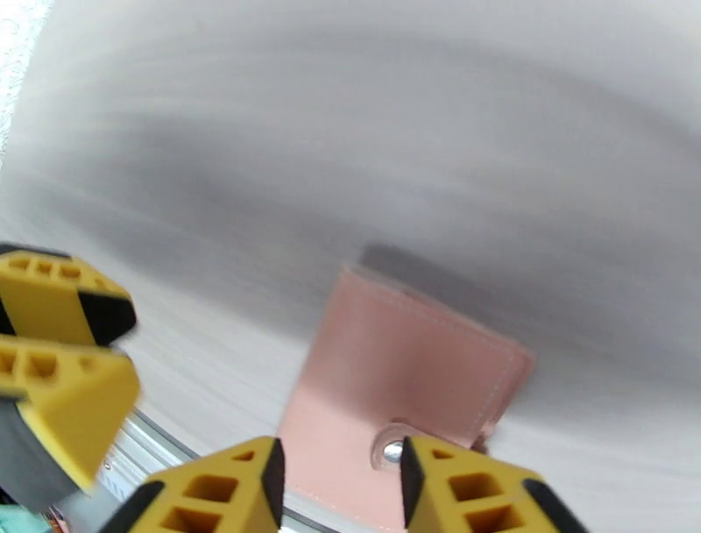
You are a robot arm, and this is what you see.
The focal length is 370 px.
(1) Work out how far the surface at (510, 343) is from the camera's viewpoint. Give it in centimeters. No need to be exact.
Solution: around 12 cm
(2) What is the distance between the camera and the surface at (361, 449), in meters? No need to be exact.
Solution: around 0.14 m
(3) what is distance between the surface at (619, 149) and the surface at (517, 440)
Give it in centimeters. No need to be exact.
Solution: around 12 cm
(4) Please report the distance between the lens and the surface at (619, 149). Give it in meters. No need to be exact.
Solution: around 0.10 m
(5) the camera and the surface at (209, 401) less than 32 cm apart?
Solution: yes
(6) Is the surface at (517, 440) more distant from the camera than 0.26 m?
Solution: no
